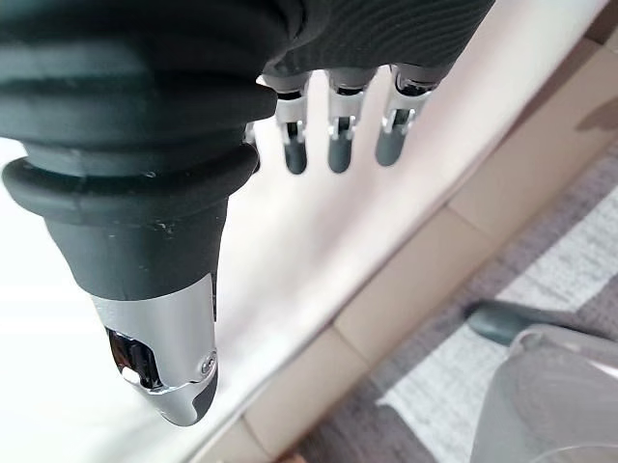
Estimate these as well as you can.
- Identify whichever of the point at x=289, y=95 and the point at x=430, y=278 lies farther from the camera.
- The point at x=430, y=278.
- Identify whichever of the point at x=509, y=278 and the point at x=282, y=285 lies farther from the camera.
- The point at x=509, y=278.
- Identify whichever of the point at x=183, y=299 and the point at x=456, y=267 lies farther from the camera.
- The point at x=456, y=267.
- Say the depth of the point at x=190, y=196.
- 2.0 inches.
